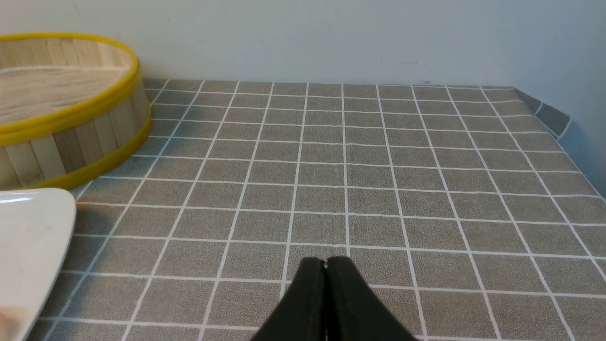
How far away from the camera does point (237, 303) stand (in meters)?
0.30

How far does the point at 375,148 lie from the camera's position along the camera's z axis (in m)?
0.48

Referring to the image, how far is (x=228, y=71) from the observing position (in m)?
0.61

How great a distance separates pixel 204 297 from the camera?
30.9cm

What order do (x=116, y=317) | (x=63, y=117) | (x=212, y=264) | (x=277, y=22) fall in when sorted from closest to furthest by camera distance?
(x=116, y=317), (x=212, y=264), (x=63, y=117), (x=277, y=22)

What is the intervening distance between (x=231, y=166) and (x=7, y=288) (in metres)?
0.21

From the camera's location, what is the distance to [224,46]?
585 millimetres

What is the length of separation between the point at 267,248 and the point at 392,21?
0.36 m

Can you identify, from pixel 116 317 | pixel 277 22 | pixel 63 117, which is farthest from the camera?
pixel 277 22

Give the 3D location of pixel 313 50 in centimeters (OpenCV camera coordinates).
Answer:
(0.2, -17.4, 58.6)

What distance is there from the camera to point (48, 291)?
0.924 feet

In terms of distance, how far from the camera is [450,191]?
42.0cm

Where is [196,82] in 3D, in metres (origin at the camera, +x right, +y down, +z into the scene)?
(-0.163, -0.135, 0.607)

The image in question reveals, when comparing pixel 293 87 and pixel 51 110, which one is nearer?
pixel 51 110

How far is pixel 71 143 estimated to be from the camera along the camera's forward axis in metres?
0.39

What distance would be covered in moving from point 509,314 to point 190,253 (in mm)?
242

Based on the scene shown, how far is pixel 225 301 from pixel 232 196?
120 millimetres

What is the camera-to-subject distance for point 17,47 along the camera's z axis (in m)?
0.53

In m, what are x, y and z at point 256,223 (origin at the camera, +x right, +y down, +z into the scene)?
(-0.049, 0.039, 0.374)

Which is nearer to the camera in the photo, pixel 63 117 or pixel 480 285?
pixel 480 285

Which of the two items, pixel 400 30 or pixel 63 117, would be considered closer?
pixel 63 117

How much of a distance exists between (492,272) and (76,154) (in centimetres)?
37.2

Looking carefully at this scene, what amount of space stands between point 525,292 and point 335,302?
0.28 meters
